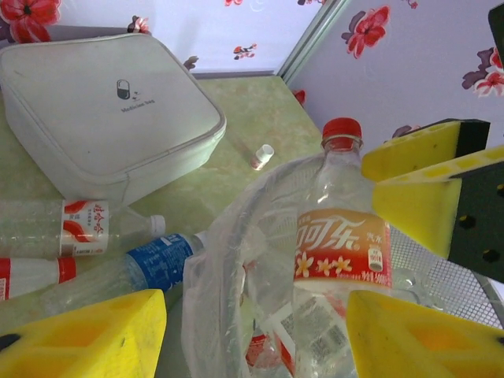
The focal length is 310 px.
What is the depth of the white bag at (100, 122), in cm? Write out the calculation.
True size ≈ 29.3 cm
Opposite edges: (13, 131), (221, 110)
Size in the image = sqrt((221 - 13)^2 + (131 - 110)^2) = 209 px
Depth = focal length * true size / size in the image = 310 * 29.3 / 209 = 43.5 cm
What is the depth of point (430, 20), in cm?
60.3
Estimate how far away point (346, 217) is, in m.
0.193
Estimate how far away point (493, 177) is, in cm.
11.6
